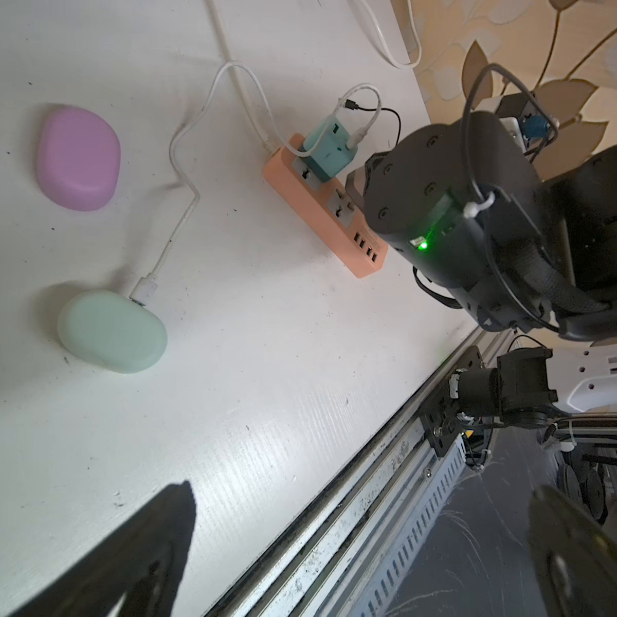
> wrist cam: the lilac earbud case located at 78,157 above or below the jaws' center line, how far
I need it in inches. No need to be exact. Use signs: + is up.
+3
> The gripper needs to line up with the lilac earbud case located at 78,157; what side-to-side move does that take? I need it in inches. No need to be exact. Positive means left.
+7
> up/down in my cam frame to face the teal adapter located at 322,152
up
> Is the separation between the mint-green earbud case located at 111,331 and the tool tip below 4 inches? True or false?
False.
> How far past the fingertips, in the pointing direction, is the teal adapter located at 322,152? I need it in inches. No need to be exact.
11
